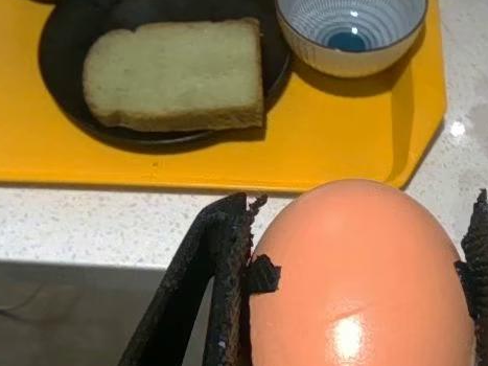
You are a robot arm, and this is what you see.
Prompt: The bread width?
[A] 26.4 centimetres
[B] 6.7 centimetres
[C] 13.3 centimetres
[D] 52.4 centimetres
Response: C

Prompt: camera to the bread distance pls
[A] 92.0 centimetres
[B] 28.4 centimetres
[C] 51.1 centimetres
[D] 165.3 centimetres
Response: C

